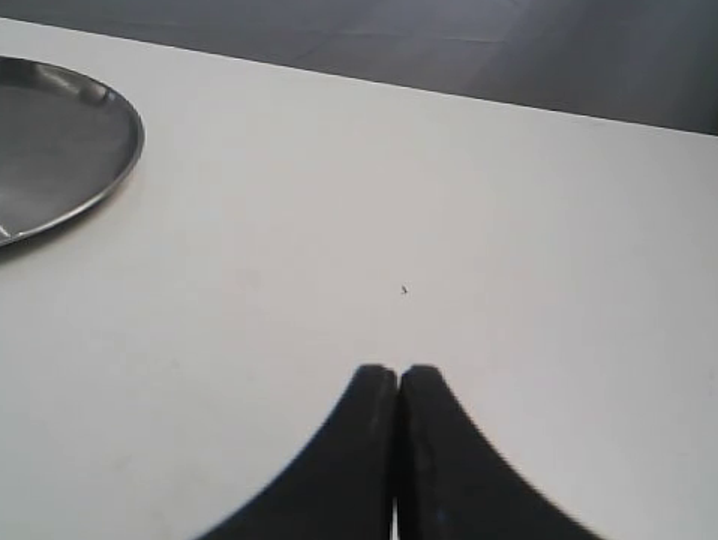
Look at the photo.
<question>What's the distance to the spot at column 51, row 135 from the camera position, in cm?</question>
<answer>~49.3 cm</answer>
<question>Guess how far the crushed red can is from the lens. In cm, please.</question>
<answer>No crushed red can in view, so I can't say.</answer>
